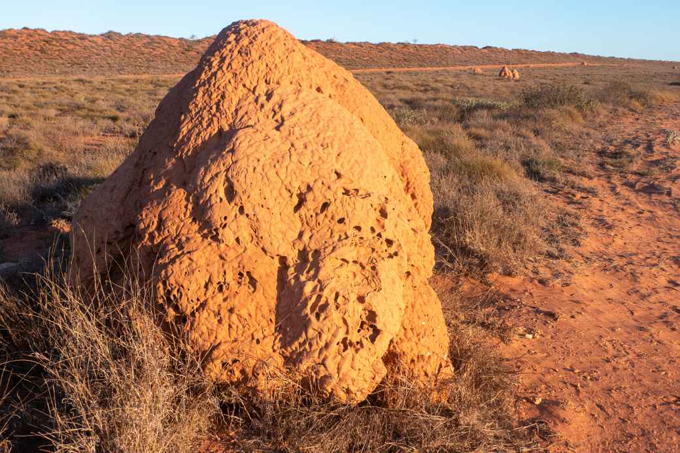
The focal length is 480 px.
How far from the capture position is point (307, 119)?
2686 millimetres

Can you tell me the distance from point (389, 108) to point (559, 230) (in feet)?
32.3

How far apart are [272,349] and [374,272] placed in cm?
61

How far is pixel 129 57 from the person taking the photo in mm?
45625

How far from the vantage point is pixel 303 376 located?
2275 mm

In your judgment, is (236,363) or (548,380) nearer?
(236,363)

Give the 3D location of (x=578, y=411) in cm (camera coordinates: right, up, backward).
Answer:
(136, -106, -276)

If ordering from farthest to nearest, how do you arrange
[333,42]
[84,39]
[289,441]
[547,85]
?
1. [333,42]
2. [84,39]
3. [547,85]
4. [289,441]

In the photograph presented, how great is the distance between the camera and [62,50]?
143 ft

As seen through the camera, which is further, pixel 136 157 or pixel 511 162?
pixel 511 162

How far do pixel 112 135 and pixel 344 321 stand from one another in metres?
10.3

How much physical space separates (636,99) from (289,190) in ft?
58.9

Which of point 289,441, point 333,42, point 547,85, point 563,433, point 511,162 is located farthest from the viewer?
point 333,42

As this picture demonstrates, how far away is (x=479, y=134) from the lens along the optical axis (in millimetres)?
10188

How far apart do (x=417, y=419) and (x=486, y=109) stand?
481 inches

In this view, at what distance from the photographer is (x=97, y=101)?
16.2m

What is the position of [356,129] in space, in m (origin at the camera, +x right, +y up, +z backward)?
(0.10, 0.56, -2.80)

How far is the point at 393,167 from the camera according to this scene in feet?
10.6

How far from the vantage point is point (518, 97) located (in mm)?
16016

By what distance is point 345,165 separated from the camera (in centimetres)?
256

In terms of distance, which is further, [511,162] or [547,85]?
[547,85]

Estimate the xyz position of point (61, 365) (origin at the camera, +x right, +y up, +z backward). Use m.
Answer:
(-1.31, -0.65, -2.26)

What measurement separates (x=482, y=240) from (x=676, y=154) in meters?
7.25
